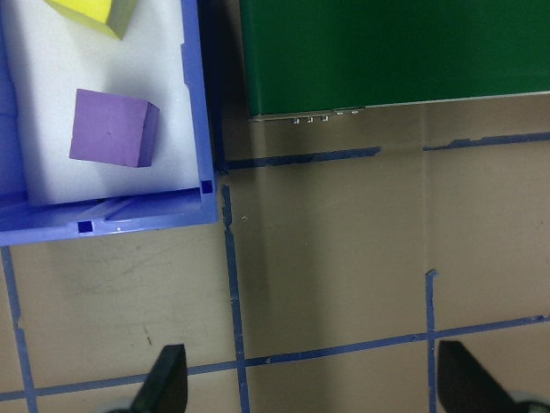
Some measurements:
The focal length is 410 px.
- pixel [537, 280] depth estimate (inches): 20.2
- pixel [287, 385] depth from viewpoint (inches): 19.9
- depth to pixel [31, 27] (inches): 15.5
- nearer of pixel [201, 230] and pixel [40, 96]: pixel [40, 96]
- pixel [459, 258] z-depth (inches): 19.7
